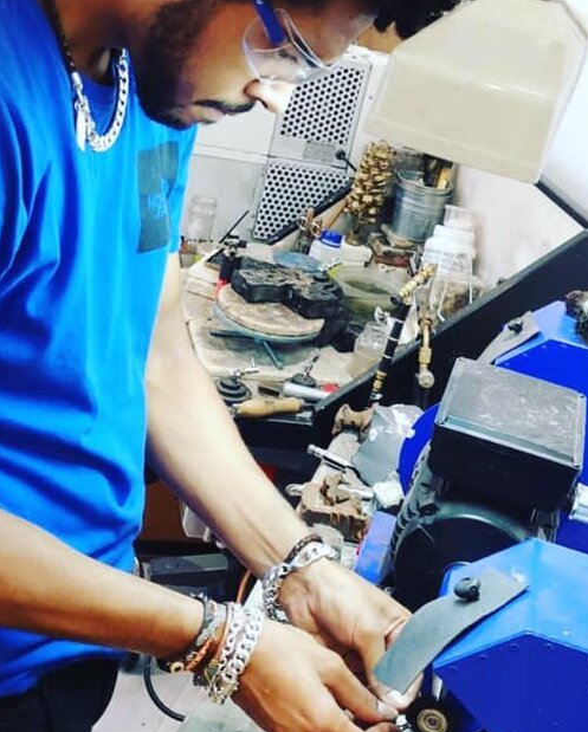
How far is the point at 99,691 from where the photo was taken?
1.04m

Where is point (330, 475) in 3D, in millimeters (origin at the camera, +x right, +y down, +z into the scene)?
(62, 188, 1570)

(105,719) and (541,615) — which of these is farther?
(105,719)

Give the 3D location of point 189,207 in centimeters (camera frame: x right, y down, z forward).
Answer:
(-30, -46, 263)

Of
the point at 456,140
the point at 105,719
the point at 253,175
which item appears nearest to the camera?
the point at 456,140

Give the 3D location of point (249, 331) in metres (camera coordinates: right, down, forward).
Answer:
(-0.10, -0.08, 2.01)

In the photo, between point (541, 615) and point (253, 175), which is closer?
point (541, 615)

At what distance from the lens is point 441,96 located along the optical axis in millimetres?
885

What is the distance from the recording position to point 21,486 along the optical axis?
850 mm

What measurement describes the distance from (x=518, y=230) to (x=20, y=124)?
1.77 metres

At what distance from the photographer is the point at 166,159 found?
36.6 inches

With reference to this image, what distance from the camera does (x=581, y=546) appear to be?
3.96 feet

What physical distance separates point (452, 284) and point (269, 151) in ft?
2.40

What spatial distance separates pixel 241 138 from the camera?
2560 mm

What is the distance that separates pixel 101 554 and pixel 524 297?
1.14 m

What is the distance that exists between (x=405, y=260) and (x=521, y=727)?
180 centimetres

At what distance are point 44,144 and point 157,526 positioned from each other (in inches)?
74.5

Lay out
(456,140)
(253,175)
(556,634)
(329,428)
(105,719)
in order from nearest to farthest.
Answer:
(556,634)
(456,140)
(329,428)
(105,719)
(253,175)

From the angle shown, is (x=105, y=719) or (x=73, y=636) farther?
(x=105, y=719)

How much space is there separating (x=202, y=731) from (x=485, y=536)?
41 centimetres

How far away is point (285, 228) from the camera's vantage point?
2.61 meters

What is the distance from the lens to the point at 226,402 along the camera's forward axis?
1826mm

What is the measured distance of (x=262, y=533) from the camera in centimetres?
110
